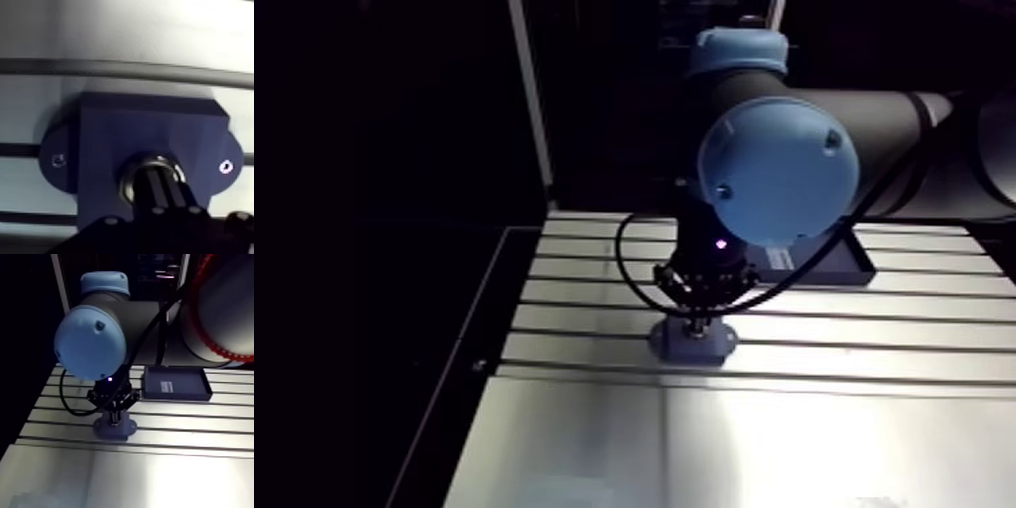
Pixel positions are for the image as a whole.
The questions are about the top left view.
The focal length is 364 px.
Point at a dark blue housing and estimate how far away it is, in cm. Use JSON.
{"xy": [103, 134], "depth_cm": 17.7}
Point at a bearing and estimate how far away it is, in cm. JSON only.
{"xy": [131, 170], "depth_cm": 18.0}
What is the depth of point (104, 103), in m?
0.18
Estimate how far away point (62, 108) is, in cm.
19.6
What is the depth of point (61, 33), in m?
0.18
